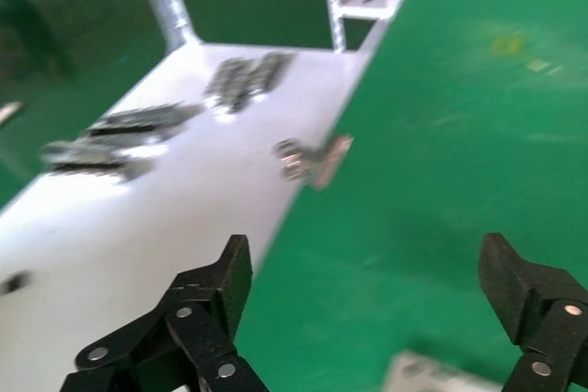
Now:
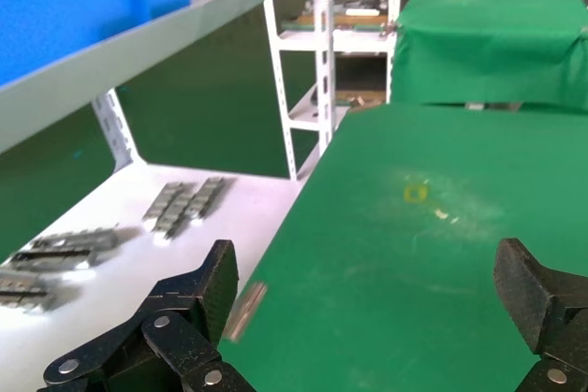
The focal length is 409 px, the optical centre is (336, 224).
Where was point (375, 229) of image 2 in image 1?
[462, 82]
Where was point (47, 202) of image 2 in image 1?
[99, 109]
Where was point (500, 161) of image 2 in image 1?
out of view
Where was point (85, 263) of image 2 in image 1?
[154, 138]
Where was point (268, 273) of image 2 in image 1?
[348, 128]
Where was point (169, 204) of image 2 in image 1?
[228, 80]
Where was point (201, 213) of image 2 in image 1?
[264, 86]
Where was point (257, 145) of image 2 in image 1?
[302, 42]
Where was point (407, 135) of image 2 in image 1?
out of view
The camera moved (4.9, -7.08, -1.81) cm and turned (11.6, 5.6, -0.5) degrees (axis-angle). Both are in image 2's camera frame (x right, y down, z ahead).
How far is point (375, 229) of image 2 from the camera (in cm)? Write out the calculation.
In image 1: (462, 82)
Lens distortion: small
With the camera's turn undone = (462, 82) rotated by (-11.6, -5.6, 0.5) degrees = (415, 173)
Parallax in y = 173 − 229 = -56 px
Pixels from centre = 173 − 224 = -51 px
Depth = (focal length × move down − pixels from centre × move ahead) / parallax = (409 × (-7.08) − (-51) × (-1.81)) / (-56) = (-2895.72 − 92.31) / (-56) = -2988.03 / (-56) = 53.4 cm
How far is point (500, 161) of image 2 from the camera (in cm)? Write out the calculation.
In image 1: out of view, so can't triangulate
Depth ≈ 62.5 cm
